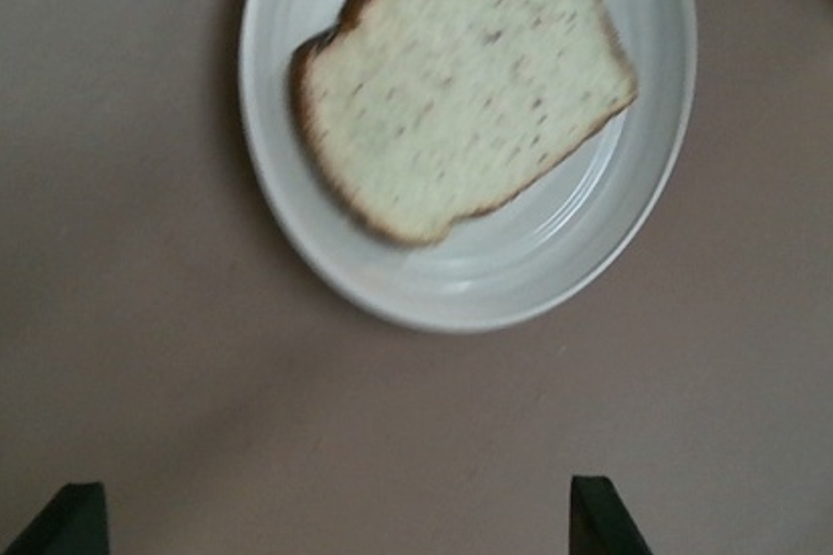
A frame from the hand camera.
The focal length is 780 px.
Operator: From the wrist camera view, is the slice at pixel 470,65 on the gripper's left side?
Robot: No.
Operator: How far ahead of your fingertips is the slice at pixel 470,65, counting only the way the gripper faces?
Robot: 0.143 m or so.
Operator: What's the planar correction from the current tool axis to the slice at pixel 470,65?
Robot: Shift 0.039 m to the right and 0.101 m up.
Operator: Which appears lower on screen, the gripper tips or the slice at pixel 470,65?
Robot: In the picture, the gripper tips appear lower than the slice at pixel 470,65.
